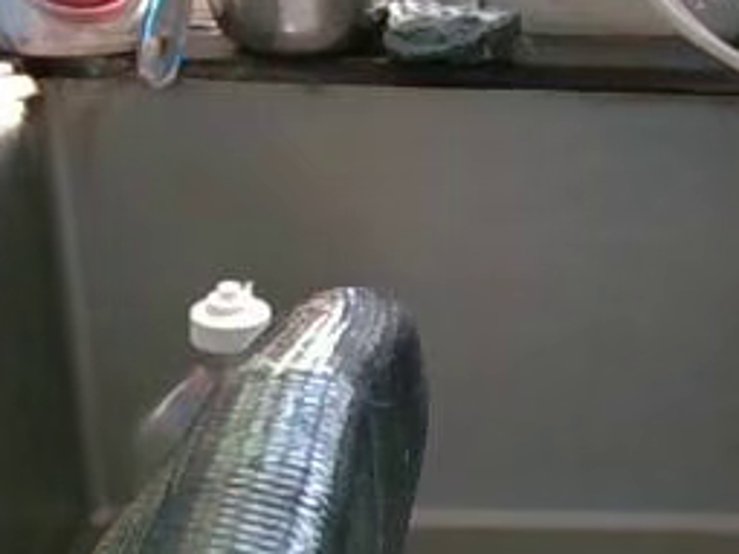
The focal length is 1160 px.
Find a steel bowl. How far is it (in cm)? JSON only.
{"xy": [276, 4], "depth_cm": 47.9}
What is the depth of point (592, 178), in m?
0.515
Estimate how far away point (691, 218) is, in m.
0.523
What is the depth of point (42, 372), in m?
0.486
